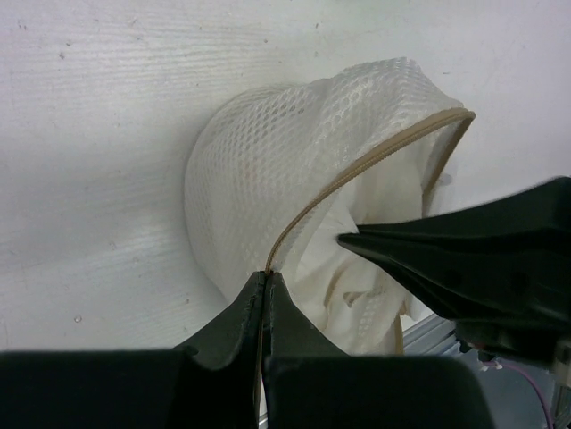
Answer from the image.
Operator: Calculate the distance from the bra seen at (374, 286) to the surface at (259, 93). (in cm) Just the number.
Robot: 14.9
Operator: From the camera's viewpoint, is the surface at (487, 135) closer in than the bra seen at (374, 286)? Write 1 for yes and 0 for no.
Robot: 0
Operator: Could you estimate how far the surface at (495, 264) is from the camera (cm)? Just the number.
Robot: 13.6
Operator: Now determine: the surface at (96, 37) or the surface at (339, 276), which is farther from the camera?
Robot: surface at (339, 276)
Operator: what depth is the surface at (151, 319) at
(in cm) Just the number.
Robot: 22.8
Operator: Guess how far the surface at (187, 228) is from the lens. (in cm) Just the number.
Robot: 22.2
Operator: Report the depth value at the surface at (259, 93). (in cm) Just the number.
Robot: 22.8
